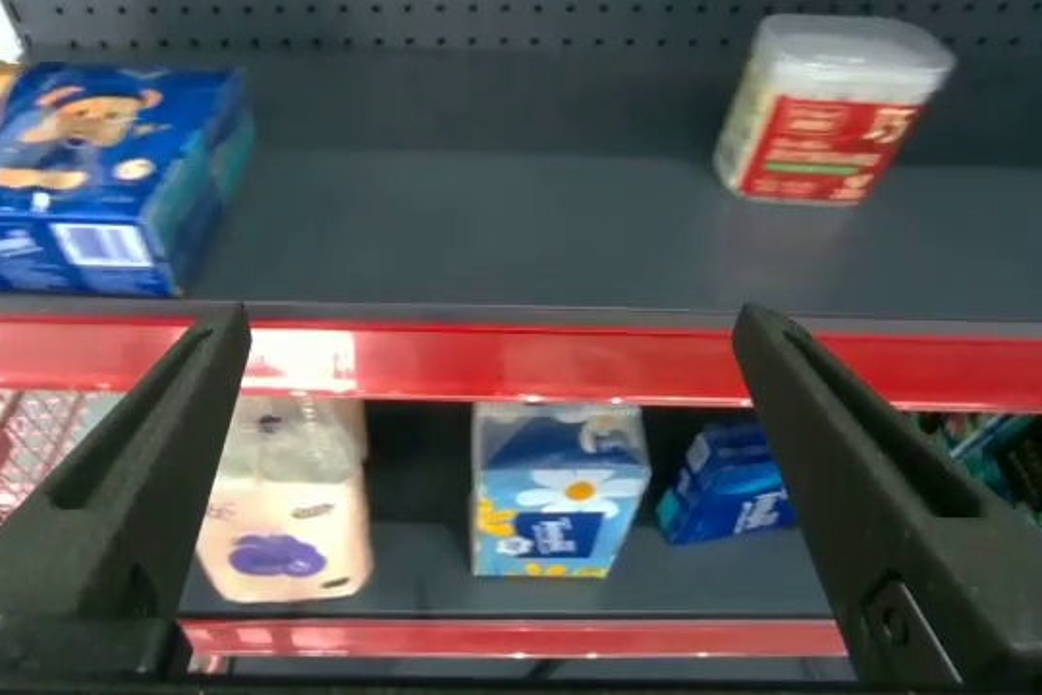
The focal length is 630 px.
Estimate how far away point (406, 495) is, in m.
0.703
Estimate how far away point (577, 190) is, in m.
0.376
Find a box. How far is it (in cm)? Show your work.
Location: (560, 454)
Edges: (475, 490), (643, 490)
Size in pixels = 643 - 475 = 168 px
True size ≈ 13.7 cm
Distance = focal length · true size / size in pixels = 630 · 13.7 / 168 = 51.4 cm
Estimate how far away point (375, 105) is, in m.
0.445
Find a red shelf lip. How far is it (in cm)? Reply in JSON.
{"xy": [224, 638], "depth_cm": 61.4}
